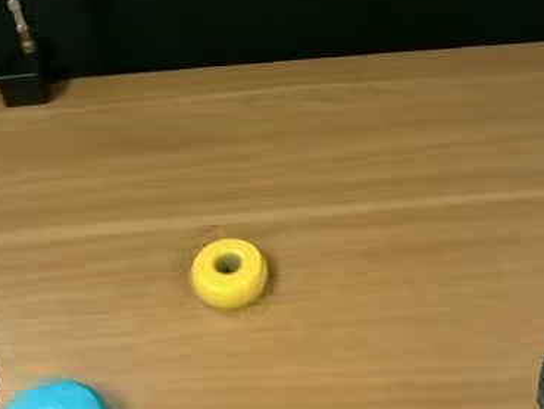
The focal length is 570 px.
The camera depth at the spot at x=185, y=211 is 44cm.
The camera depth at the spot at x=124, y=244 is 41cm.
The actual distance between the spot at x=185, y=211 and the spot at x=347, y=218 is close to 12cm.
A straight line from the spot at x=387, y=286 to the spot at x=259, y=378 would be 10cm long.
The spot at x=347, y=218 has a depth from the camera of 42cm.
The depth of the spot at x=259, y=378 is 33cm.
The distance between the lens and the spot at x=432, y=303 is 36cm.
In this image, the depth of the spot at x=387, y=286 is roughly 37cm.
